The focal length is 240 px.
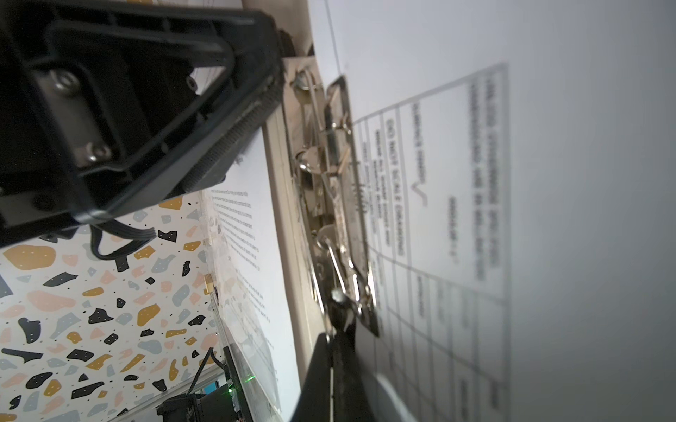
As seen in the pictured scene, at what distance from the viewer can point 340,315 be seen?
87 mm

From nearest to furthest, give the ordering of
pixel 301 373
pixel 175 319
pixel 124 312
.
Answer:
pixel 301 373 < pixel 124 312 < pixel 175 319

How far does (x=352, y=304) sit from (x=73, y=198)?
99mm

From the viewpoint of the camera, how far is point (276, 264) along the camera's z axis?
0.375ft

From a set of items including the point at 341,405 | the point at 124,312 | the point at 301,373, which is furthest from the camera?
the point at 124,312

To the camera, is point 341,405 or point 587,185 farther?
point 341,405

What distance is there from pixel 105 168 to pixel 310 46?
7.2 centimetres

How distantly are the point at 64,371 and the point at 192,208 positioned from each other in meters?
0.450

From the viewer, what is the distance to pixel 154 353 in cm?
65.6

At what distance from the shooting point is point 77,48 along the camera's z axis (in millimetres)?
69

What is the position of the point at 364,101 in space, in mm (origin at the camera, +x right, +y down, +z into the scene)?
(7, -24, 55)

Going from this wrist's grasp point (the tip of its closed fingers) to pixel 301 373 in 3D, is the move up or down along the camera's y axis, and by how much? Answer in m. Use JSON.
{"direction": "down", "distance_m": 0.022}

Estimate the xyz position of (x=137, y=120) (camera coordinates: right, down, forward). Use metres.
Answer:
(-0.068, -0.029, 0.081)

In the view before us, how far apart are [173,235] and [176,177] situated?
633 mm

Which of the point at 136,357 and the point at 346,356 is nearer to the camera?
the point at 346,356

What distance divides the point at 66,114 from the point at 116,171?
19 mm

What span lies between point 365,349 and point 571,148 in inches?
2.90

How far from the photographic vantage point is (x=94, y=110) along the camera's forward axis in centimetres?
7.6

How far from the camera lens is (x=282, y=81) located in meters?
0.075

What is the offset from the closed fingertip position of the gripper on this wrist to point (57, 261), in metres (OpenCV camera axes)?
(-0.579, 0.053, 0.402)

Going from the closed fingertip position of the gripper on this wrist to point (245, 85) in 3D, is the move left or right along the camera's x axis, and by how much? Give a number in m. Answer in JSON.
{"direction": "left", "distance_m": 0.023}

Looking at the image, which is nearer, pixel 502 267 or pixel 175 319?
pixel 502 267

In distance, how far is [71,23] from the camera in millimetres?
64

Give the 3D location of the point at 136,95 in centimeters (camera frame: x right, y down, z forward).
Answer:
(-6.9, -3.7, 8.2)

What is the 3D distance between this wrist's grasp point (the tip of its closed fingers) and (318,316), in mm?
11

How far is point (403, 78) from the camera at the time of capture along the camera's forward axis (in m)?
0.047

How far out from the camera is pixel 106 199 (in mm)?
76
